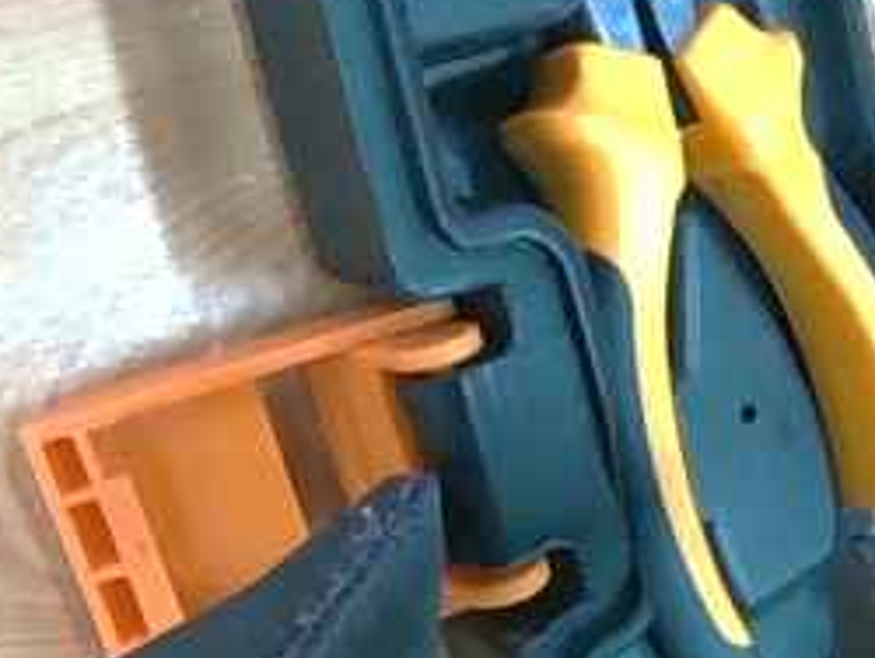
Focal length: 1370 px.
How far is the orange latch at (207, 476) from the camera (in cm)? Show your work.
Physical span ≈ 4.8 cm
Opposite edges: (65, 540), (471, 360)
Span in pixels = √((471 − 65)² + (540 − 360)²) = 444 px
Depth = focal length × physical span / span in pixels = 1370 × 4.8 / 444 = 14.8 cm
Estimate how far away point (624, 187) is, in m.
0.16
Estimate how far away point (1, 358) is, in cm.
14.7
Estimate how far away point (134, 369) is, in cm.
15.6
